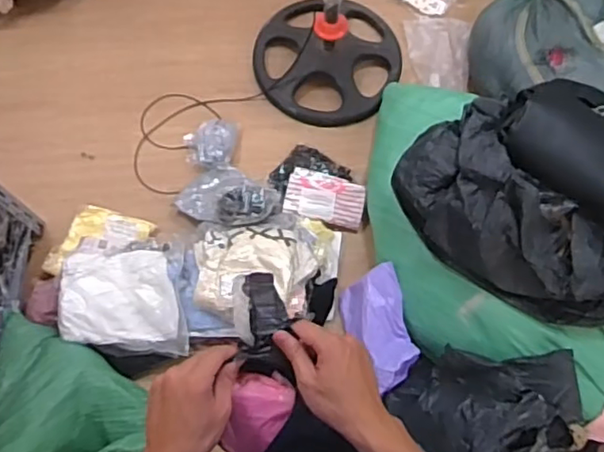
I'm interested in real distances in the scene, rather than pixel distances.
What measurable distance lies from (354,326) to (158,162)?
2.511 feet

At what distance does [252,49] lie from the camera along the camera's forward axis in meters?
1.920

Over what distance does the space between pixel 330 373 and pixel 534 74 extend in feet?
4.468

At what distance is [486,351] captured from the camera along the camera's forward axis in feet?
4.687

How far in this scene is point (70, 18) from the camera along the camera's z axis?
78.90 inches

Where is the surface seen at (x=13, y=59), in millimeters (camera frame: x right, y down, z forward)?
(-910, -527, 1952)

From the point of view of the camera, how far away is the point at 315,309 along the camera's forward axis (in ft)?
5.199

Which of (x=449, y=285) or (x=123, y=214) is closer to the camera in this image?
(x=449, y=285)

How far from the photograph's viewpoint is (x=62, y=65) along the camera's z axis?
1.961m

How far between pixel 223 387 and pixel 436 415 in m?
0.880

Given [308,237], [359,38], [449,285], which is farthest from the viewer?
[359,38]

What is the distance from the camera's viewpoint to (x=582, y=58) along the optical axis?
1631 millimetres

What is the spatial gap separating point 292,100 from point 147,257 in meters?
0.649

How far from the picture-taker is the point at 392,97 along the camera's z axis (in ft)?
5.698

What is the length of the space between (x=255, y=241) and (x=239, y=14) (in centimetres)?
88.7

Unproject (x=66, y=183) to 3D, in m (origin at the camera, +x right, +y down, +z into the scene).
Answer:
(-0.681, -0.125, 1.795)

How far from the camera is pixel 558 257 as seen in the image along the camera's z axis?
4.298 ft

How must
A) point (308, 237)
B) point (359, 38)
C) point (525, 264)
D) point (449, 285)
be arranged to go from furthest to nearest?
point (359, 38)
point (308, 237)
point (449, 285)
point (525, 264)

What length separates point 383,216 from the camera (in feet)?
5.194

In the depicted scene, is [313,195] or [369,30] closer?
[313,195]

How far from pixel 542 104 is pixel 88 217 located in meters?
1.248

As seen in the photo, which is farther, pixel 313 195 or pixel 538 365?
pixel 313 195

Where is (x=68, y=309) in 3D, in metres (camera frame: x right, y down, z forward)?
(-0.553, 0.199, 1.485)
